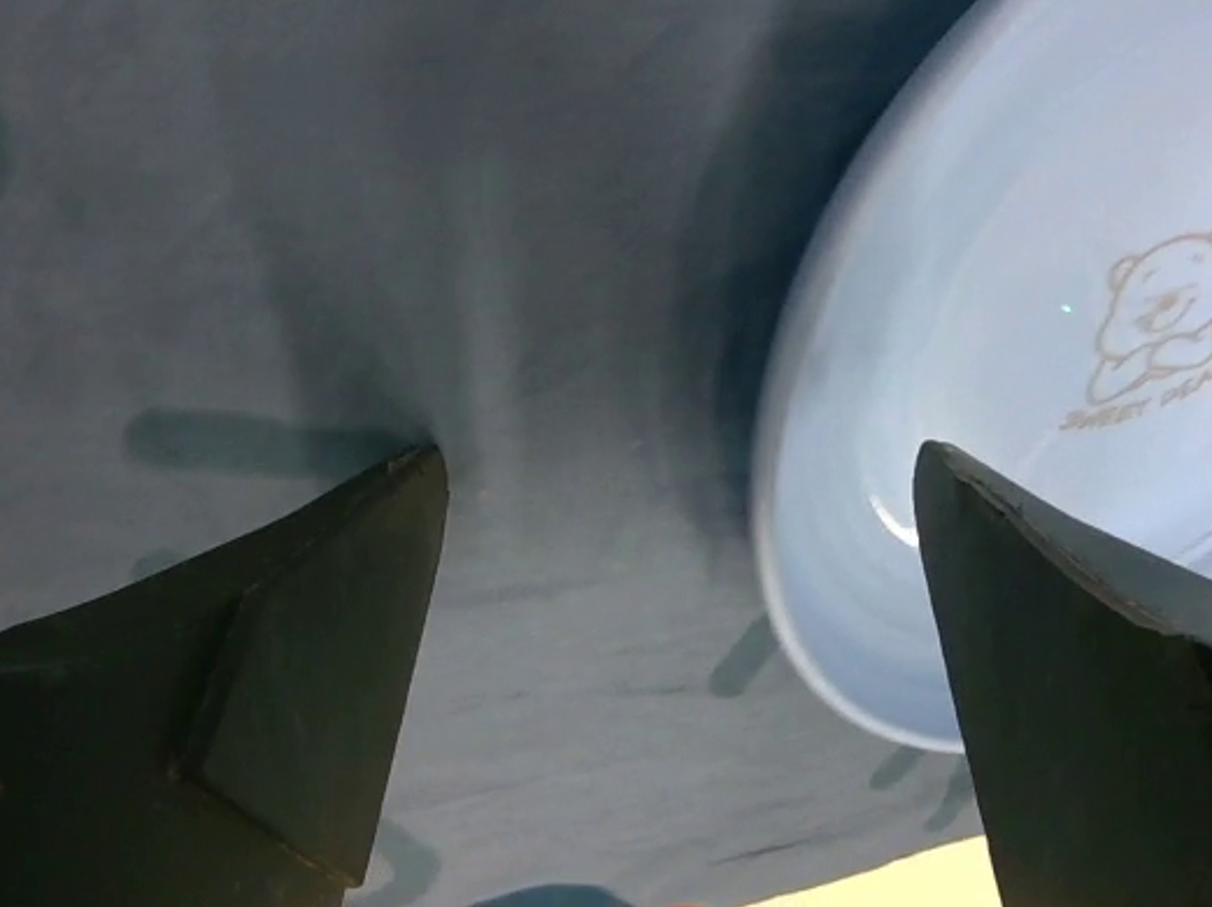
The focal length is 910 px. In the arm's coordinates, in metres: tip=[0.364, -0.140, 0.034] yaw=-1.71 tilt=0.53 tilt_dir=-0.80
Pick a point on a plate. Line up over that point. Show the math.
Plate: at (1106, 259)
Going straight down, the gripper lands at: (654, 435)
Offset right in the picture ≈ 0.089 m
Offset up in the picture ≈ 0.023 m
Picture right, in the arm's axes = (cos(yaw), sin(yaw)) = (cos(-1.71), sin(-1.71)) = (-0.139, -0.990)
Picture up, in the arm's axes = (-sin(yaw), cos(yaw)) = (0.990, -0.139)
Move = offset right × picture right + offset up × picture up = 0.089 × (-0.139, -0.990) + 0.023 × (0.990, -0.139) = (0.010, -0.091) m
Goal = tip + move = (0.364, -0.140) + (0.010, -0.091) = (0.374, -0.231) m
Distance to move = √(0.010² + (-0.091)²) = 0.092 m
Lined up before the move (within 0.02 m)? 0.092 ≥ 0.02, so no
